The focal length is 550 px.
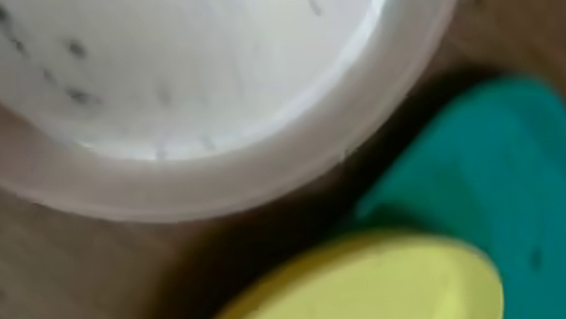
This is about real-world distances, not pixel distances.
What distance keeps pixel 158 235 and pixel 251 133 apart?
5.4 cm

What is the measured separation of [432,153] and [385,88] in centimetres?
4.6

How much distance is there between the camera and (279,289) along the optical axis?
0.207 metres

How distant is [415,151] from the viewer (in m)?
0.236

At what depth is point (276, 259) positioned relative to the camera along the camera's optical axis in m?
0.239

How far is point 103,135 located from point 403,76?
11.6cm

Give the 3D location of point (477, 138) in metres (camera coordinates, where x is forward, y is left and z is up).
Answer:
(0.253, -0.091, 0.010)

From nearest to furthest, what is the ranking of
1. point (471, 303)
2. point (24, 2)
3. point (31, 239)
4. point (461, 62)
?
point (24, 2)
point (31, 239)
point (461, 62)
point (471, 303)

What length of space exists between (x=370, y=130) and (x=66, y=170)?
11.3 cm

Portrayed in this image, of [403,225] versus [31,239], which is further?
[403,225]

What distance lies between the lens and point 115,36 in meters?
0.176

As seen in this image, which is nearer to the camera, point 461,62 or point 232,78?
point 232,78

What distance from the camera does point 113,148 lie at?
0.190 metres

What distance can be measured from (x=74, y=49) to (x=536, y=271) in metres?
0.277

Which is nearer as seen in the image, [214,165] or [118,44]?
[118,44]

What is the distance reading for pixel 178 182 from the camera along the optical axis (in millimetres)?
194

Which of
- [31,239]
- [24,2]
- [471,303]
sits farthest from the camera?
[471,303]

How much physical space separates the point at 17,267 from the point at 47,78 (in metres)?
0.071

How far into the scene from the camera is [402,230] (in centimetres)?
25.7

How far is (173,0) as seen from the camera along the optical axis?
178 millimetres

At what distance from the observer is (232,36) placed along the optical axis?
190 millimetres

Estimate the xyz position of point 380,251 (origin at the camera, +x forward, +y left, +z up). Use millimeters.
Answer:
(219, -39, -37)

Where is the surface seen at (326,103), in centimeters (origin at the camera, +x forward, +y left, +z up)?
(21.1, -1.7, 2.1)
